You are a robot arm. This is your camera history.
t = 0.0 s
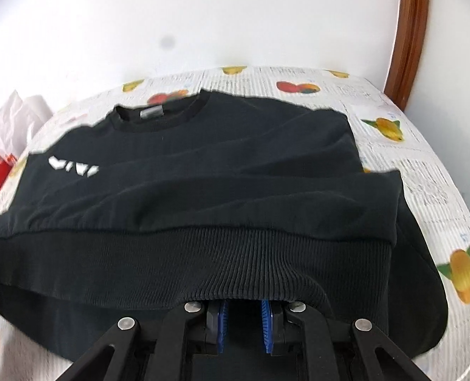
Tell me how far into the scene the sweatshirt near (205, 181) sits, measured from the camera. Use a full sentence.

The distance between the camera and the sweatshirt near (205, 181) comes out to 17.3 cm.

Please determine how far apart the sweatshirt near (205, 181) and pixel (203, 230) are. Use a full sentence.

The distance separating the sweatshirt near (205, 181) and pixel (203, 230) is roughly 4.3 cm.

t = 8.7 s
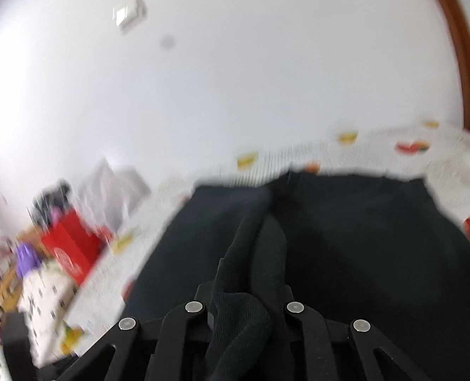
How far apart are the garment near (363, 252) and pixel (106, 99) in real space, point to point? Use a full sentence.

The garment near (363, 252) and pixel (106, 99) are 70.2 cm apart.

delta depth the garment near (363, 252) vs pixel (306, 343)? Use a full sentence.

The camera's distance to the garment near (363, 252) is greater than its distance to pixel (306, 343) by 12.5 cm.

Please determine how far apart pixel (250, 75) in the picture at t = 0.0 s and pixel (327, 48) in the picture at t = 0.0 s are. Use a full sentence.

distance from pixel (250, 75) in the picture at t = 0.0 s to pixel (327, 48) in the picture at t = 0.0 s is roughly 21.1 cm

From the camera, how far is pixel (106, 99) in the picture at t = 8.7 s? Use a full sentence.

From the lens, pixel (106, 99) in the picture at t = 8.7 s is about 53.0 cm away.

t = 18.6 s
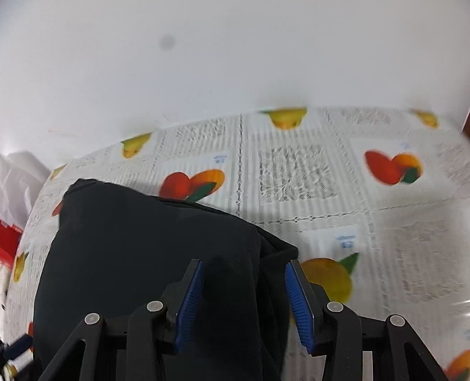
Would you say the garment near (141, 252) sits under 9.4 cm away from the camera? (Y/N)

N

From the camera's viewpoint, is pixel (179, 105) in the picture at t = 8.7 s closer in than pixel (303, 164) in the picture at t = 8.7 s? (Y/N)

N

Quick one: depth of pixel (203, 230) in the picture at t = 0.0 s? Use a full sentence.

Pixel (203, 230) in the picture at t = 0.0 s sits 14.7 cm from the camera.

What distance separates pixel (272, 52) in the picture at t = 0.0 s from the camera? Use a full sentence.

The picture puts pixel (272, 52) in the picture at t = 0.0 s at a depth of 42.9 cm.

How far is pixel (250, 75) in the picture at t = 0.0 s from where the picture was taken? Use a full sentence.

Seen from the camera, pixel (250, 75) in the picture at t = 0.0 s lies at a depth of 40.9 cm.

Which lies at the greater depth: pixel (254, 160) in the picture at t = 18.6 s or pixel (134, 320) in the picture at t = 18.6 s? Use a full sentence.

Checking pixel (254, 160) in the picture at t = 18.6 s against pixel (134, 320) in the picture at t = 18.6 s, the farther from the camera turns out to be pixel (254, 160) in the picture at t = 18.6 s.

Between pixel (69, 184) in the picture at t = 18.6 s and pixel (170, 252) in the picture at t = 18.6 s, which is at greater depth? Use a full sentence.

Given pixel (69, 184) in the picture at t = 18.6 s and pixel (170, 252) in the picture at t = 18.6 s, the farther one from the lens is pixel (69, 184) in the picture at t = 18.6 s.

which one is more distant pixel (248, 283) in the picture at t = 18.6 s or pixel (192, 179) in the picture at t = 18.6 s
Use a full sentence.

Between pixel (248, 283) in the picture at t = 18.6 s and pixel (192, 179) in the picture at t = 18.6 s, the one lying at greater depth is pixel (192, 179) in the picture at t = 18.6 s.

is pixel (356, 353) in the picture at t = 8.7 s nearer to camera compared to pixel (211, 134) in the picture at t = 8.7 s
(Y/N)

Y

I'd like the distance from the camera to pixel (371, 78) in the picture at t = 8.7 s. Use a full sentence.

Pixel (371, 78) in the picture at t = 8.7 s has a depth from the camera of 38.2 cm.

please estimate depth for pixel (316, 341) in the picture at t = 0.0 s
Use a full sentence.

Along the camera's viewing axis, pixel (316, 341) in the picture at t = 0.0 s is 5.5 cm out.

